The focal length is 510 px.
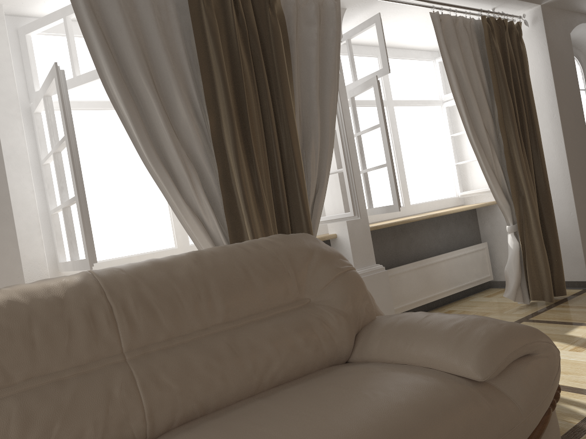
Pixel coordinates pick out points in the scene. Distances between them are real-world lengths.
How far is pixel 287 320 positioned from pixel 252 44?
1559mm

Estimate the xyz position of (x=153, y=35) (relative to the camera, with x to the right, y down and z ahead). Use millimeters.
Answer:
(-637, -841, 2320)

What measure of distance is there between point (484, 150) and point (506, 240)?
3.95 feet

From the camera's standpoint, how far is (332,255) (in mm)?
1851

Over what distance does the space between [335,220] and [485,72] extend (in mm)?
1706

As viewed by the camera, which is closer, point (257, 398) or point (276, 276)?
point (257, 398)

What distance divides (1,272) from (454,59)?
3137 mm

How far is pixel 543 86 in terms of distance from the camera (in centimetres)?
412

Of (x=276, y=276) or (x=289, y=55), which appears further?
(x=289, y=55)

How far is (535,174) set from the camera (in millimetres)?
3976

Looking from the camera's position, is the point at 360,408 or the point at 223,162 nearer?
the point at 360,408

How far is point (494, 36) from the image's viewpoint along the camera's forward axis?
12.4 ft

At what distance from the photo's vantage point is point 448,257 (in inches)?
170

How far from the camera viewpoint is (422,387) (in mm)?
1285

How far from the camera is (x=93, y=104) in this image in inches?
116

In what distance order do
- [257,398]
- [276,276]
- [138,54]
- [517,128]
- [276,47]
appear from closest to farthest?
1. [257,398]
2. [276,276]
3. [138,54]
4. [276,47]
5. [517,128]

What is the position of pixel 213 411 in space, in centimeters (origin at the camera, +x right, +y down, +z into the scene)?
(-22, 54, 143)

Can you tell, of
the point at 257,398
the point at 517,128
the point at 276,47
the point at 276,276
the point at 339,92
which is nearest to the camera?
the point at 257,398

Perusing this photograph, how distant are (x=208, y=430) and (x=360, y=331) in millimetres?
690

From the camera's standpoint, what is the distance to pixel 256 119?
2546mm

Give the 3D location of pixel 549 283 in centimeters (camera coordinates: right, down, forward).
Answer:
(188, 47, 372)

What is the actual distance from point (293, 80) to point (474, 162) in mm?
2621

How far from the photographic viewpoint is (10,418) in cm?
113
